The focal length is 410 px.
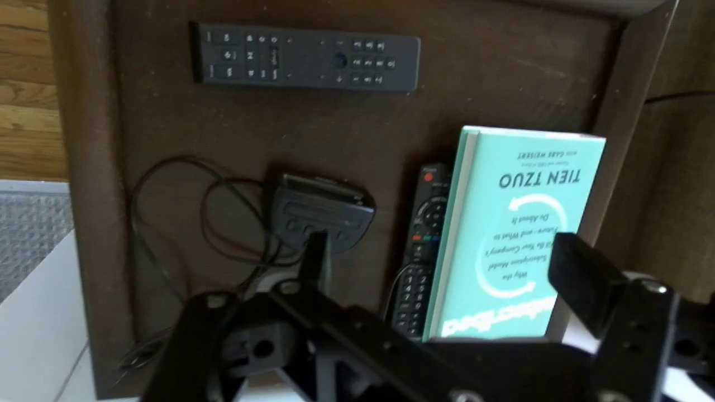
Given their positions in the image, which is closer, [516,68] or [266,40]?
[266,40]

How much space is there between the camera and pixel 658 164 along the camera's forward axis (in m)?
0.61

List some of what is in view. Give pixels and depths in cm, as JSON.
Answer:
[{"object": "black remote", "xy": [415, 273], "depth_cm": 41.7}]

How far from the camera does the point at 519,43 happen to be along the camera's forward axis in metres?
0.38

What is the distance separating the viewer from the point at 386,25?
34.8 cm

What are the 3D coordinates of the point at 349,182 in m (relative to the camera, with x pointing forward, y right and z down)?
(0.391, -0.010, -0.019)

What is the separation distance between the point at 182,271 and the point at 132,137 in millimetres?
130

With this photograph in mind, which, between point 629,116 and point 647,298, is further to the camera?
point 629,116

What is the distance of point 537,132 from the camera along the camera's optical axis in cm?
37.7

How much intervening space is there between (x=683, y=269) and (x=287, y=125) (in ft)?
1.93

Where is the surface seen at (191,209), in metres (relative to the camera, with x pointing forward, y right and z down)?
(0.365, -0.150, 0.005)

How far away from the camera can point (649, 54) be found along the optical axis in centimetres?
38.9

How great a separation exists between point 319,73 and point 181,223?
18.1 centimetres

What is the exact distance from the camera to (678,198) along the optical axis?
0.58 metres

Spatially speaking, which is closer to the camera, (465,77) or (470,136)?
(470,136)

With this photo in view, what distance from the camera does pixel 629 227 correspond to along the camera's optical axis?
66.6 cm

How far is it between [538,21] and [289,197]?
27.9 centimetres

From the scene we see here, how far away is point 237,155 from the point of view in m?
0.36
